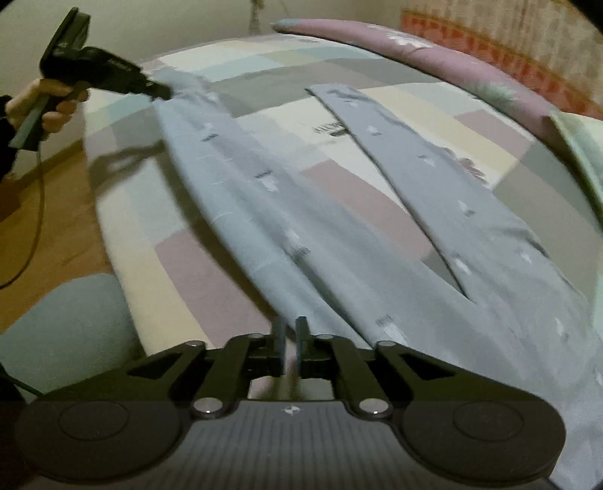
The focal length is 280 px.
how far the surface at (148, 230) from the grey-blue pyjama trousers at (263, 211)
13.8 centimeters
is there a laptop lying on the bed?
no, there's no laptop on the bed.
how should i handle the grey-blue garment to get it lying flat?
pinch the edges and pull gently
I want to know how far the surface at (331, 327) is from the camera.
18.2 centimeters
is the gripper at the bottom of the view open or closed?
nearly closed, with a small gap
i need the depth for the surface at (403, 273)
23.3 centimeters
